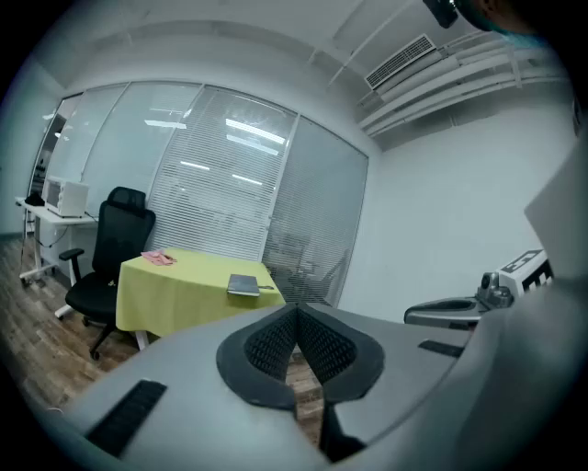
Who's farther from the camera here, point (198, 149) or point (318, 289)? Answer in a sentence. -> From the camera's viewpoint, the farther of point (198, 149) and point (318, 289) is point (318, 289).
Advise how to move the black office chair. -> Roll it gently by its backrest.
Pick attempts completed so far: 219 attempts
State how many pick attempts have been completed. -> 219 pick attempts have been completed so far.
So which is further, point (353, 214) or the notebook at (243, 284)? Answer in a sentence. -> Of the two, point (353, 214) and the notebook at (243, 284), the farther is point (353, 214).
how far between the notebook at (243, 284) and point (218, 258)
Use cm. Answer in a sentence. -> The direct distance between the notebook at (243, 284) and point (218, 258) works out to 48cm.
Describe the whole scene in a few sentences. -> This is an office-like room with white walls, wood-look flooring and a glass partition covered partly by blinds. A table with a yellow-green cloth stands near the partition, with a black office chair and a white desk to its left. Dark gripper fingers fill the lower middle of the view.
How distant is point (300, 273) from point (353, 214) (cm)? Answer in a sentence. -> As the crow flies, point (353, 214) to point (300, 273) is 94cm.
